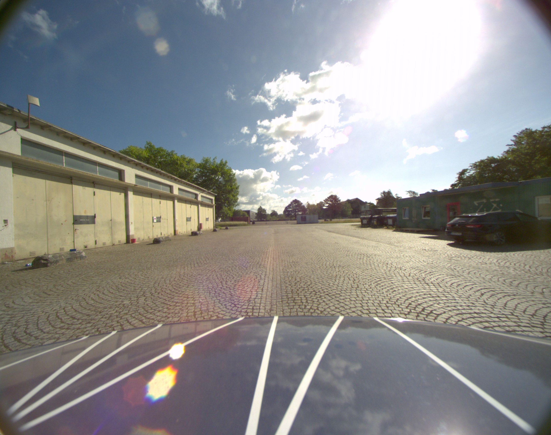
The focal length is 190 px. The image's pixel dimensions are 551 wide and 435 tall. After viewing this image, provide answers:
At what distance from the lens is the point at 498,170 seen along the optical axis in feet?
94.0

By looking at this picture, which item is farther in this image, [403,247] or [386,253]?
[403,247]

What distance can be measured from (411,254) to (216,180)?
31.6 meters

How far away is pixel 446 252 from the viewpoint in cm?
798

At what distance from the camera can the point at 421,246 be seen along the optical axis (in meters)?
9.37

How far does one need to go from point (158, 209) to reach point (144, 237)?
2.85 meters

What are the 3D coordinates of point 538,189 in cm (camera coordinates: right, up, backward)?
(1322, 152, -976)

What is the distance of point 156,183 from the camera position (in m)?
16.2

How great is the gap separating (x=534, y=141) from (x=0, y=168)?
50.6 metres

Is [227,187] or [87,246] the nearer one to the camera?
[87,246]

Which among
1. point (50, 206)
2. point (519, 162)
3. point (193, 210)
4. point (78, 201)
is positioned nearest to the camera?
point (50, 206)

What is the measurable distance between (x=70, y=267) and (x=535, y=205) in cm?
2096

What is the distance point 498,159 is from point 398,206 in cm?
2441

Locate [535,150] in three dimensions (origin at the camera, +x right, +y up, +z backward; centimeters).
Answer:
(3491, 934, -2610)

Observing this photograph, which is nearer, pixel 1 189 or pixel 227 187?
pixel 1 189

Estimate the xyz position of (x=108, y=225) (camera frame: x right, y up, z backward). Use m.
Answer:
(-9.85, -0.31, -11.35)

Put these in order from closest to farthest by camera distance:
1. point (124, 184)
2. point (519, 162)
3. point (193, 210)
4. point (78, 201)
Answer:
point (78, 201), point (124, 184), point (193, 210), point (519, 162)

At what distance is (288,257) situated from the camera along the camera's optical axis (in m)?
7.94

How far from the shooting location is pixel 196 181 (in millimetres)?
33244

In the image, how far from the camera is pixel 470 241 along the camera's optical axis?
853cm

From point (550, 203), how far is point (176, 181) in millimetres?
26462

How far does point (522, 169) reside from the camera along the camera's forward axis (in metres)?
27.1

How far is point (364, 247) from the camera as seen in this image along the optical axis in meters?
9.69
